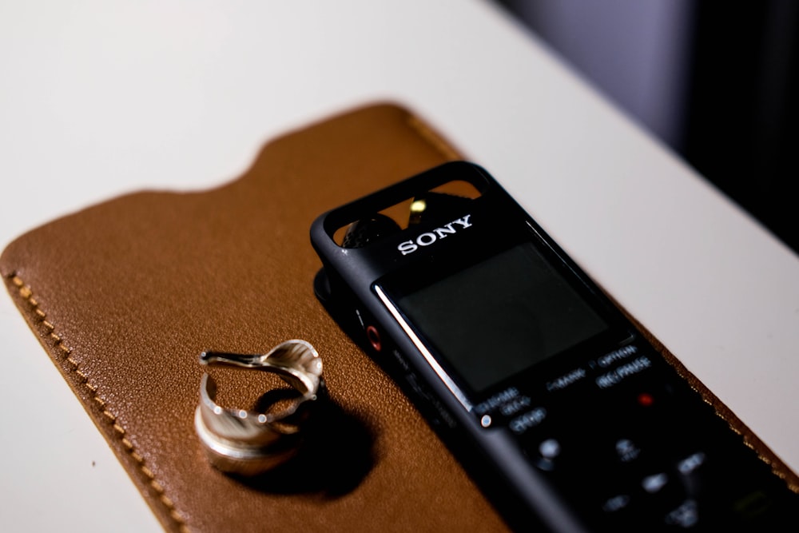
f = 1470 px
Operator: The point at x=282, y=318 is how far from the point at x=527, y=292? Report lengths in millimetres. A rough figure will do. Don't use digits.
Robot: fifty-one millimetres
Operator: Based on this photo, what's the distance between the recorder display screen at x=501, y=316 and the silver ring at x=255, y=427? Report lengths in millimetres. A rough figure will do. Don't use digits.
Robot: forty-nine millimetres
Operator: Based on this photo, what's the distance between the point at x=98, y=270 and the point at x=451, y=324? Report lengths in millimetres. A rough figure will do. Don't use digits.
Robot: eighty millimetres
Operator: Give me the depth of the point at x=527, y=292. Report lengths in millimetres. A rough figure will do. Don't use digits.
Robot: two hundred sixty-nine millimetres
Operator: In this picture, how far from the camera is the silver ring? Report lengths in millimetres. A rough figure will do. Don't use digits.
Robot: two hundred fifty millimetres
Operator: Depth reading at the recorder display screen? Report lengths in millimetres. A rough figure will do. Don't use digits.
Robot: two hundred sixty-six millimetres
